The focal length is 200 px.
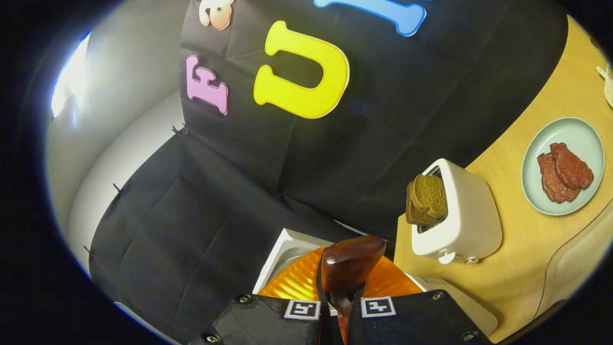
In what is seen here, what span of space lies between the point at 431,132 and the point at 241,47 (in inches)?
26.33

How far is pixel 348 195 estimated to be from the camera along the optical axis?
2.441 feet

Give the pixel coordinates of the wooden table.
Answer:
(533,269)

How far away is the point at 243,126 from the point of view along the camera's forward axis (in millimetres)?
740

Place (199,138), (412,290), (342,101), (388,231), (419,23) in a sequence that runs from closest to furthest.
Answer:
(412,290) → (419,23) → (342,101) → (388,231) → (199,138)

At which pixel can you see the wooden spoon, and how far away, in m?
(350, 262), 0.068 m

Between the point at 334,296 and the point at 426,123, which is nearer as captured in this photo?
the point at 334,296

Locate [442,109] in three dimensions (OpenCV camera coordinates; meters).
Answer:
(0.334, -0.179, 0.381)

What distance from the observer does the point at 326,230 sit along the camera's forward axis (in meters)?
0.81

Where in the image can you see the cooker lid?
(283, 251)

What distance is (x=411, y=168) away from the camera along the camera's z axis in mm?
545

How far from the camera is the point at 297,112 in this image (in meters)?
0.59

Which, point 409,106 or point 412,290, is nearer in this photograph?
point 412,290

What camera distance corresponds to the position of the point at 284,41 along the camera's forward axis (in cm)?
43.9

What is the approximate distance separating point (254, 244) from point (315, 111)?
72.8 cm

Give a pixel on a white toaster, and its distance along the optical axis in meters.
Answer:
[465,219], 0.231 meters

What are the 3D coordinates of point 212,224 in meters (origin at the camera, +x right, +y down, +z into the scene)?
(-0.489, 0.303, 0.896)

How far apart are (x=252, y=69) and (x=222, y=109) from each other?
0.848 ft

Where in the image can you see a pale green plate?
(585, 139)

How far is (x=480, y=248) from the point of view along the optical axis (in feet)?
0.72

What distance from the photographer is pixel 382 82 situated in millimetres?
415

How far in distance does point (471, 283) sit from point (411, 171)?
1.385ft
